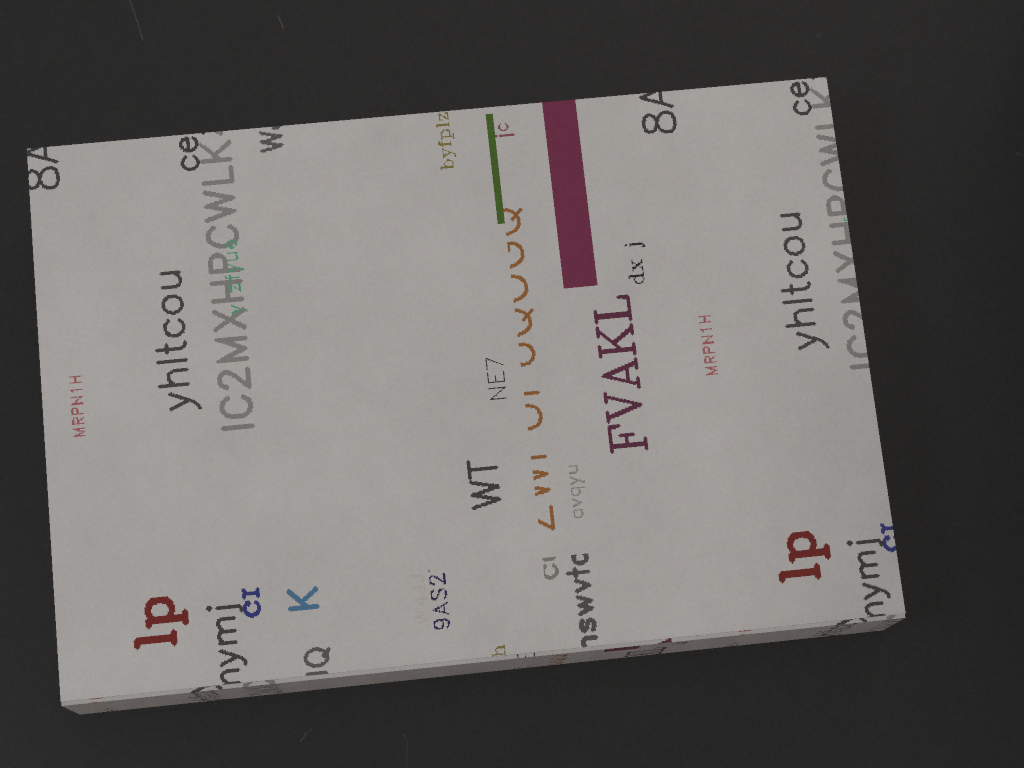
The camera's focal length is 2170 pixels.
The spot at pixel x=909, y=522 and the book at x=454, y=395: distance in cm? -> 12.8
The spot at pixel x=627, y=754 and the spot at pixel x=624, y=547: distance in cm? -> 5.8
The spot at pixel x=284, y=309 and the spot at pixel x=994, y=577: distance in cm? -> 20.1
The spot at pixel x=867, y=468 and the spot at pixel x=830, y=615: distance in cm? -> 3.9
